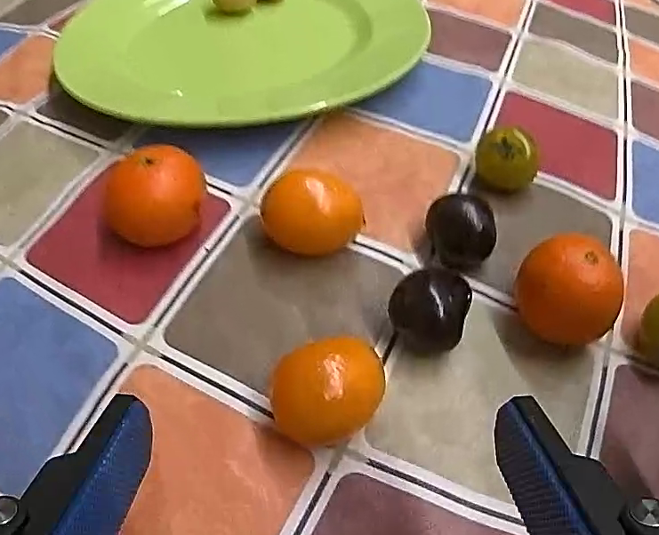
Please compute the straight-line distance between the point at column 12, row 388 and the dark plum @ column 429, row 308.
Around 15 cm, point to point.
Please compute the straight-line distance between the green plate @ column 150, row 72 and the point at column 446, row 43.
Around 18 cm, point to point.
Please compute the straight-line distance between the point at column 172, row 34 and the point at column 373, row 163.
Around 16 cm, point to point.
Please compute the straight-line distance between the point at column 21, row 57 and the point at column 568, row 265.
Around 34 cm, point to point.
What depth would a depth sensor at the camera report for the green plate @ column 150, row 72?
Roughly 27 cm from the viewpoint.
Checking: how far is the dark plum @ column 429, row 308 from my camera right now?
Approximately 17 cm.
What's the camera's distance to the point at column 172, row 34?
Its depth is about 30 cm.
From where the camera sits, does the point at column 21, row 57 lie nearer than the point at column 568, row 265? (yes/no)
no
